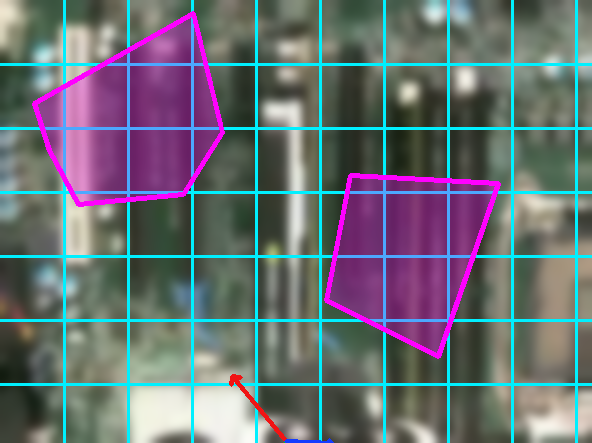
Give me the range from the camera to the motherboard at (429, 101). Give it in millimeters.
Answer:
about 241 millimetres
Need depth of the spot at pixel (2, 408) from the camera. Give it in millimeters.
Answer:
about 220 millimetres
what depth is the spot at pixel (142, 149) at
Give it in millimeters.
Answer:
about 250 millimetres
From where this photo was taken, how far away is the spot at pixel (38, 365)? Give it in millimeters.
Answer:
about 259 millimetres
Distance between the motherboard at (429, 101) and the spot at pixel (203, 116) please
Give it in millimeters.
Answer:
about 83 millimetres
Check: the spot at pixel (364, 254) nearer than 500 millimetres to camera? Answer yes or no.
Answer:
yes
